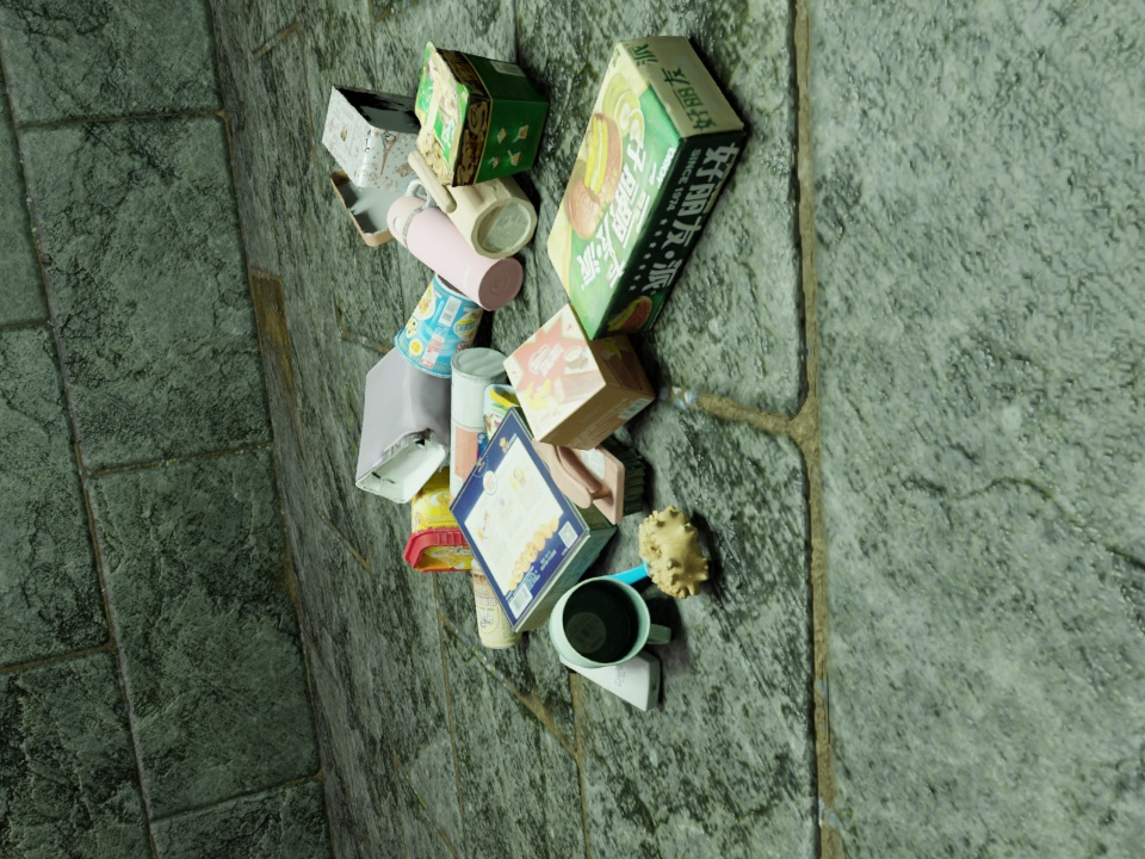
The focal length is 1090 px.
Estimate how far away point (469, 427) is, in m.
1.33
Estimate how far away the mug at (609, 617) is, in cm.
105.6
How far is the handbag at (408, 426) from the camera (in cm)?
147.9
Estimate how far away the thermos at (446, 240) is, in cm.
127.2
